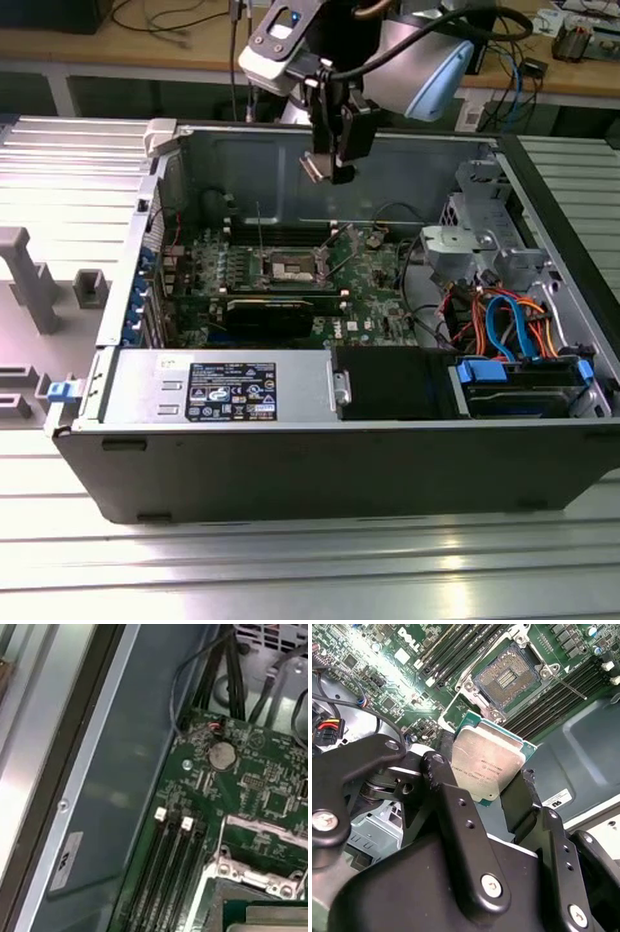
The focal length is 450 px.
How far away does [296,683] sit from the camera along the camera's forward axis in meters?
0.273

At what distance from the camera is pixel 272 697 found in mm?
281

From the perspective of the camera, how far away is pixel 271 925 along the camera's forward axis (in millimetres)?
130

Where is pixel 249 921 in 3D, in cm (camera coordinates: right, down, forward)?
(3.0, 4.5, 13.9)

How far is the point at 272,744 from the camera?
0.266 meters

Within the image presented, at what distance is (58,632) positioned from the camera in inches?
12.36

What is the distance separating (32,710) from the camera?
12.08 inches

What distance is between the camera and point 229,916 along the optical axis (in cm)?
14.4

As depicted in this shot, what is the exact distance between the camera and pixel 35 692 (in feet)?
1.012

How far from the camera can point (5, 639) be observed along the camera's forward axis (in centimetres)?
32.6
